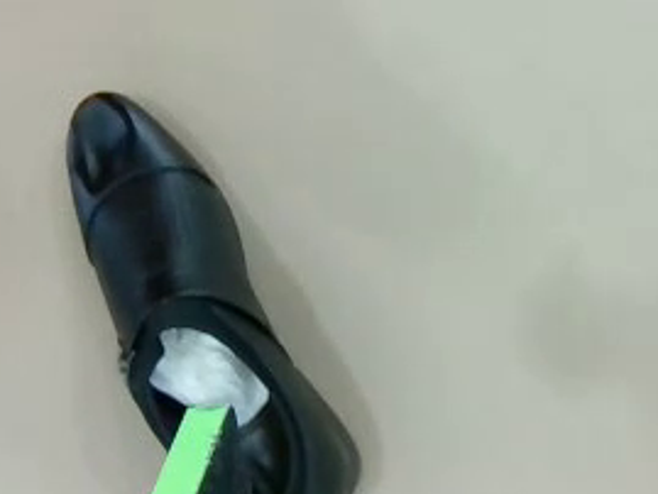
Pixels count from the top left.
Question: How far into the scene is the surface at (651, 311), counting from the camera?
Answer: Somewhere near 452 millimetres.

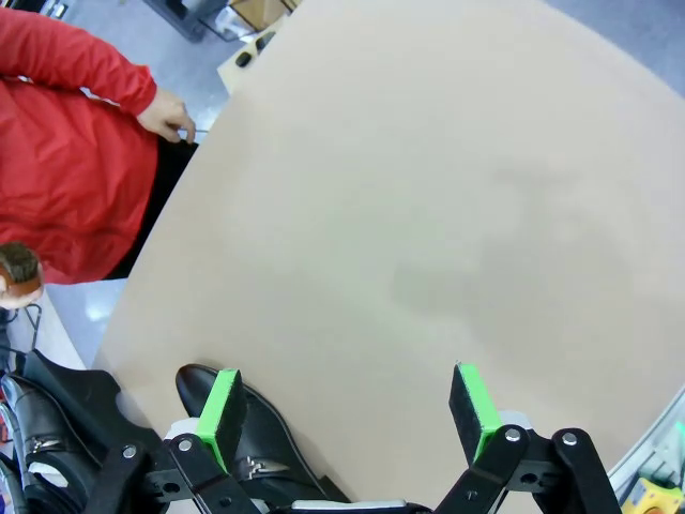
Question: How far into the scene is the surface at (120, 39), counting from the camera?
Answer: Somewhere near 1904 millimetres.

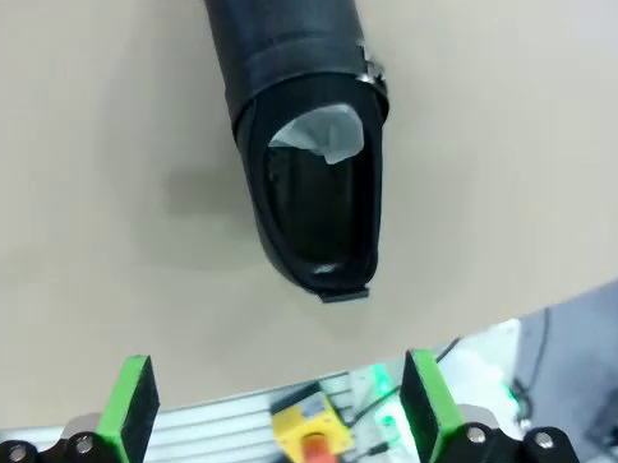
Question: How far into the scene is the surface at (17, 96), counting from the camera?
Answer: Somewhere near 250 millimetres.

